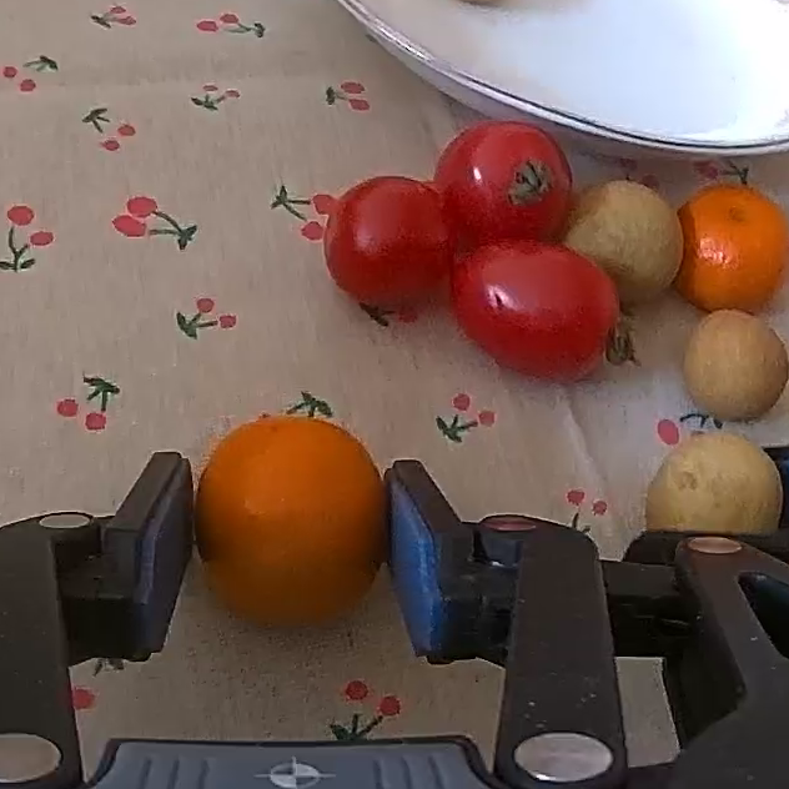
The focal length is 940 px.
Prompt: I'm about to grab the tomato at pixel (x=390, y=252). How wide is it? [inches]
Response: Somewhere near 1.0 in.

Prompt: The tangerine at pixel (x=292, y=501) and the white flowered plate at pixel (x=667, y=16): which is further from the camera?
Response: The white flowered plate sits farther back.

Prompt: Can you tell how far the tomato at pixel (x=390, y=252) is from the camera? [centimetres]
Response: Depth: 19.2 cm.

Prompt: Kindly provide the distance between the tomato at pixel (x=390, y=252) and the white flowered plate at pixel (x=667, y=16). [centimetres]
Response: Straight line: 16.0 cm.

